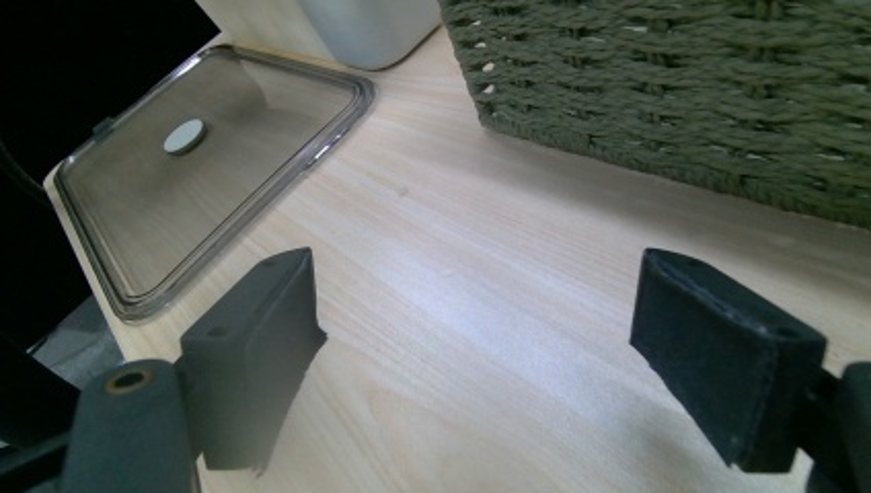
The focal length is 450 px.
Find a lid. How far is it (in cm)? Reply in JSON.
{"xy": [183, 167], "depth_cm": 32.6}
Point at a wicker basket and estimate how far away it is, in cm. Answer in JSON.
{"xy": [705, 91], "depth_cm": 13.3}
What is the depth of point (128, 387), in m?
0.061
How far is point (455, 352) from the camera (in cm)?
16.0
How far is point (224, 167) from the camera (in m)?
0.302
